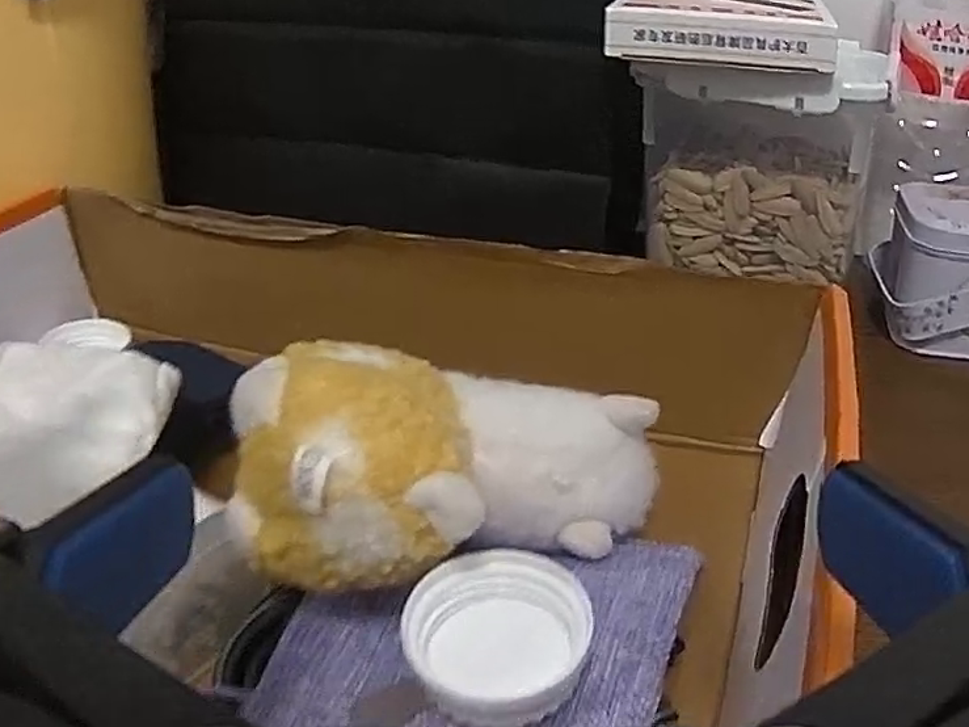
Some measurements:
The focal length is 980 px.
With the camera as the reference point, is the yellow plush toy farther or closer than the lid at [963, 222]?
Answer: closer
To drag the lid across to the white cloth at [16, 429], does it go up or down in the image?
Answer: down
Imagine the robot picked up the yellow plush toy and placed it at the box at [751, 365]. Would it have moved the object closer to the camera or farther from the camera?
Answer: farther
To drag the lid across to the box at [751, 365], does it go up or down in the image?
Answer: down
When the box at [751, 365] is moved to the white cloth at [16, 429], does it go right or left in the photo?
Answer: left
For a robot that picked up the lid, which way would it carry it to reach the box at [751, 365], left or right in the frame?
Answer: left
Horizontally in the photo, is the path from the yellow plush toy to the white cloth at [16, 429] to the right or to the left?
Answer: left
